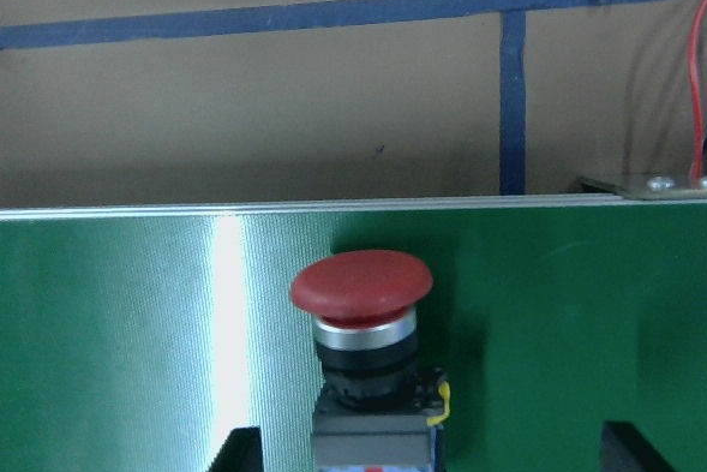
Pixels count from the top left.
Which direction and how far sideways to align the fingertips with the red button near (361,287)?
The side offset from the fingertips to the red button near (361,287) works out to 1.9 centimetres to the left.
